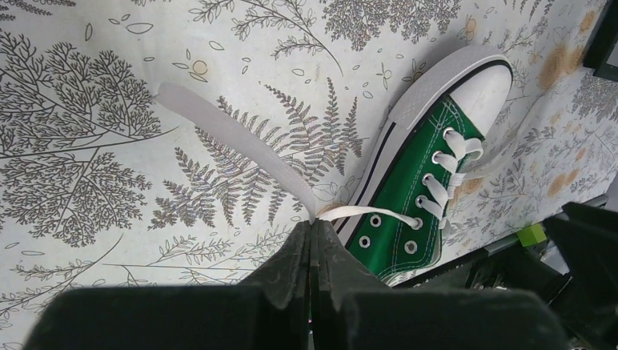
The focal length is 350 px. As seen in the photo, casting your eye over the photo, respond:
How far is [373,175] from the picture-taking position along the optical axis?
10.40 inches

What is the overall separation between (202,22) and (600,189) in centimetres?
73.6

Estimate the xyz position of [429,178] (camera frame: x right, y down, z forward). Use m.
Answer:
(0.088, 0.002, 0.248)

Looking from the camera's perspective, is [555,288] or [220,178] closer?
[220,178]

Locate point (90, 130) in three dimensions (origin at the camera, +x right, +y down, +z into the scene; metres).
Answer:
(-0.106, -0.022, 0.171)

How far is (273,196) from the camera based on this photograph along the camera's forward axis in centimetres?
24.4

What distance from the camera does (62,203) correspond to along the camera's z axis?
17.9 centimetres

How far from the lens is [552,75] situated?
35.9 cm

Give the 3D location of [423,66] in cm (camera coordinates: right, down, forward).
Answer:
(8.7, -8.2, 26.0)

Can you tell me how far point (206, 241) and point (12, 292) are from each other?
0.103 metres

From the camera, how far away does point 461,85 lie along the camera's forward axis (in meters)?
0.240

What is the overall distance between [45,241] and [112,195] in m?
0.040

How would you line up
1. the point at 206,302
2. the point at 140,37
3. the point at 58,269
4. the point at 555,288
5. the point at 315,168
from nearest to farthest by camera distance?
the point at 206,302 < the point at 140,37 < the point at 58,269 < the point at 315,168 < the point at 555,288

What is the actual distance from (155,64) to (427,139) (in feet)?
0.583

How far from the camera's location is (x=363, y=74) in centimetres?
23.6

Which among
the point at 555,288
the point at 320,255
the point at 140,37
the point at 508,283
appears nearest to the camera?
the point at 320,255

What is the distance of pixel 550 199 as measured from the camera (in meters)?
0.504

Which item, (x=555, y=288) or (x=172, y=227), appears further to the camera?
(x=555, y=288)

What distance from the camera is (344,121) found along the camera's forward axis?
0.807 feet

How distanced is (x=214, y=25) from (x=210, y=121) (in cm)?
4.9

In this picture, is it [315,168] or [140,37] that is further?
[315,168]

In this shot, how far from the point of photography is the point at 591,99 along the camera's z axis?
42.8 centimetres

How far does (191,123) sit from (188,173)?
0.099 feet
